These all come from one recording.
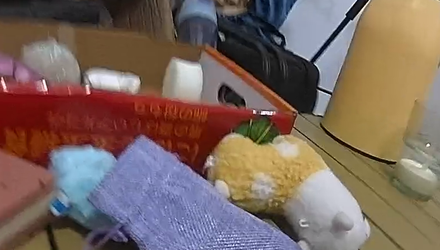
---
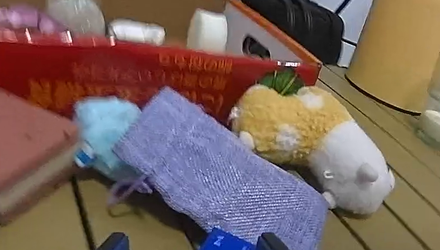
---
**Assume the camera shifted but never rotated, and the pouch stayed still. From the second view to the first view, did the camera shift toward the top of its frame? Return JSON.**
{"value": "yes"}

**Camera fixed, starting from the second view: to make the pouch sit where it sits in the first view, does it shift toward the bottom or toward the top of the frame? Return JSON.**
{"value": "toward the bottom"}

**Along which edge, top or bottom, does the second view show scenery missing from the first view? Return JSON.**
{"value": "bottom"}

